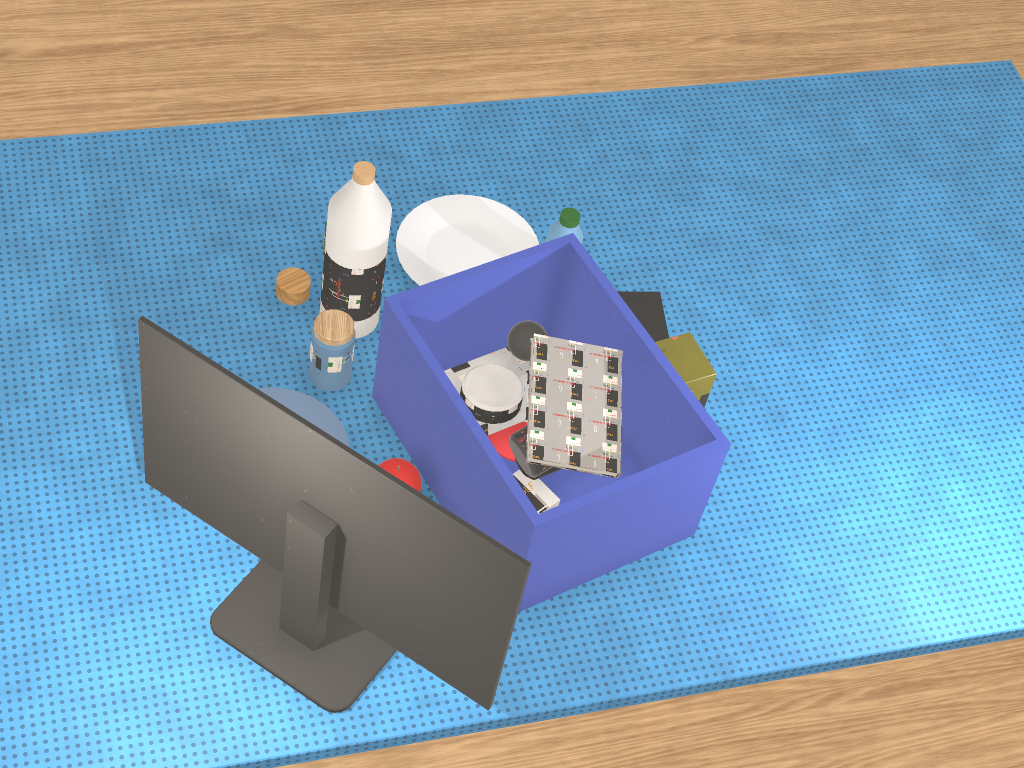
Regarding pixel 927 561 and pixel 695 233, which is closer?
pixel 927 561

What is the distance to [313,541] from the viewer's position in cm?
209.6

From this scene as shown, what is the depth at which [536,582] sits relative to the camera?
2.33m

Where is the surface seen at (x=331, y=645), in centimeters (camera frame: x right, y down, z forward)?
(-23.3, 33.7, 229.5)

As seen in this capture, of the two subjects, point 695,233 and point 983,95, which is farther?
point 983,95

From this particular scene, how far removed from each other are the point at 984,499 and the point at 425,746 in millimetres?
1180

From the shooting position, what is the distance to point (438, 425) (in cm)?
236.9

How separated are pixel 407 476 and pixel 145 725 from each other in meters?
0.48

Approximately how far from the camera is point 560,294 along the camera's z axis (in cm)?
257.5

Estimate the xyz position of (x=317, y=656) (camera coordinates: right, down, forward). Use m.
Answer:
(-0.249, 0.349, 2.283)

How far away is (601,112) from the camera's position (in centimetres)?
298.6

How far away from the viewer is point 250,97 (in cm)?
420.7

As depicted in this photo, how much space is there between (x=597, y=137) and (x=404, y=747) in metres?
1.16

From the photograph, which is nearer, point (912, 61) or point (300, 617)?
point (300, 617)

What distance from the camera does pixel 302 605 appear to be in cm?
222.0

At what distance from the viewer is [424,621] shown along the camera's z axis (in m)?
2.12

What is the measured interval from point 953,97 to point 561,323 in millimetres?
974
